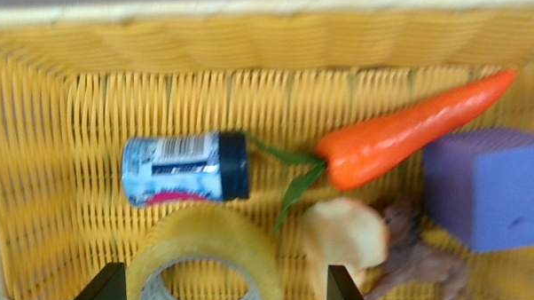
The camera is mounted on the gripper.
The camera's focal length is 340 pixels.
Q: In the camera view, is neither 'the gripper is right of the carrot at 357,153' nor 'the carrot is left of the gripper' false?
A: no
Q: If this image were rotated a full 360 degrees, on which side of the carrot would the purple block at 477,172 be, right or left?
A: right
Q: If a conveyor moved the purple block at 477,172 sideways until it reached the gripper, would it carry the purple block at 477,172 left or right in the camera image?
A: left
